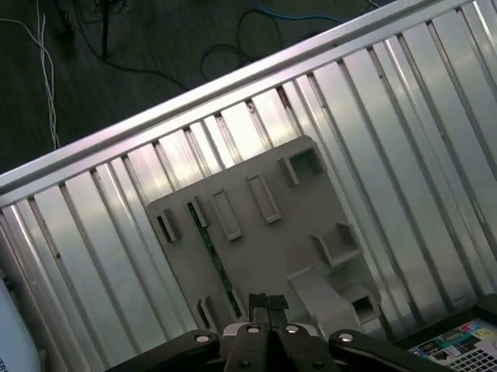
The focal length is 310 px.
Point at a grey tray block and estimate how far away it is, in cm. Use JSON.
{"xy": [269, 213], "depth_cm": 34.2}
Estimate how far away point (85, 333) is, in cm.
35.2
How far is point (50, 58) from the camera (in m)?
1.178
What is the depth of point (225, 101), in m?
0.358
